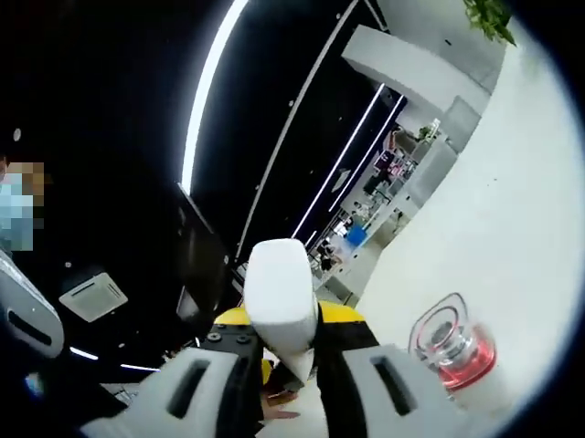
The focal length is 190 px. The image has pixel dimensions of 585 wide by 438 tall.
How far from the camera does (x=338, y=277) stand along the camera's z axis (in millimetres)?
3026

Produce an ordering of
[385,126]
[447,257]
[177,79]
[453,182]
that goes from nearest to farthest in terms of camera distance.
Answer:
[447,257], [453,182], [177,79], [385,126]

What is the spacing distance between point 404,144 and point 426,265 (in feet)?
12.156

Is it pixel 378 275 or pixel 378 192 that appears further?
pixel 378 192

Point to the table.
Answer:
(494, 238)

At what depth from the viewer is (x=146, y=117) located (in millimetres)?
1245

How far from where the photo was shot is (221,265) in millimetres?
539

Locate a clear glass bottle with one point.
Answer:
(452,342)

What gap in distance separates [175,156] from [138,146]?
17.92 inches

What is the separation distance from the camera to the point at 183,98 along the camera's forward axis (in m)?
1.374

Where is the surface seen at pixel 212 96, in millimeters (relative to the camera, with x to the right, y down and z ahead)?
(-834, -1314, 1642)

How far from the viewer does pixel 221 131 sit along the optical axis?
208.4 cm

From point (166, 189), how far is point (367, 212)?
4.801m

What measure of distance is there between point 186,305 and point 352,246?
247.6cm

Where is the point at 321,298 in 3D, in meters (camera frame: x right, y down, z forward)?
(0.605, 1.575, 3.506)

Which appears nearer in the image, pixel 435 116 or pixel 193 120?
pixel 193 120

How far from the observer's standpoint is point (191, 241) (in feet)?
2.110

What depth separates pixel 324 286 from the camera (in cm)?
371.4

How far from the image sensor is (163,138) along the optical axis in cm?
151.1
